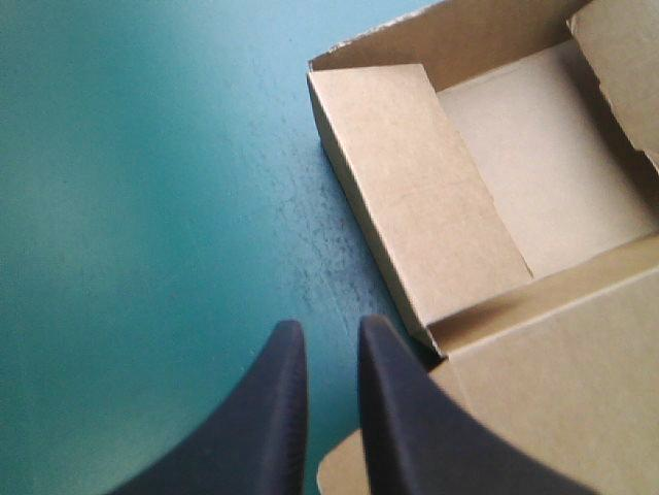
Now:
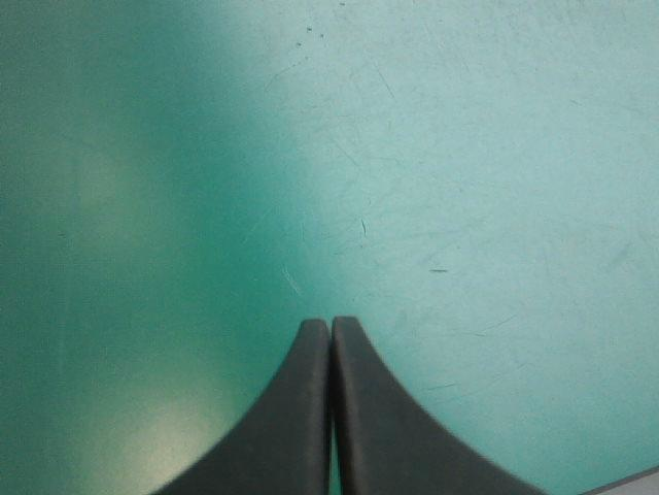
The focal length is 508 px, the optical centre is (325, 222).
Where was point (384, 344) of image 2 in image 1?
out of view
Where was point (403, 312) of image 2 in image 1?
out of view
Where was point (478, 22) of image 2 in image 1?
hidden
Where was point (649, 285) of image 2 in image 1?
out of view
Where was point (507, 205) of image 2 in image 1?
out of view
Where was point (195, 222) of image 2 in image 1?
out of view
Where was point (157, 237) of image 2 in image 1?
out of view
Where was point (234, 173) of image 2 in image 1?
out of view
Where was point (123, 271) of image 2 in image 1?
out of view
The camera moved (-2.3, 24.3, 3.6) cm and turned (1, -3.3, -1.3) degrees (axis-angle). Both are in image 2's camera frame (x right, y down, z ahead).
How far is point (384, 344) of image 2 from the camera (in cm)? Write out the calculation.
Same point in image 1: out of view, so can't triangulate
Depth ≈ 29.0 cm
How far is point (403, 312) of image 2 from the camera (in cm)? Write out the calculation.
Same point in image 1: out of view, so can't triangulate
Depth ≈ 29.4 cm
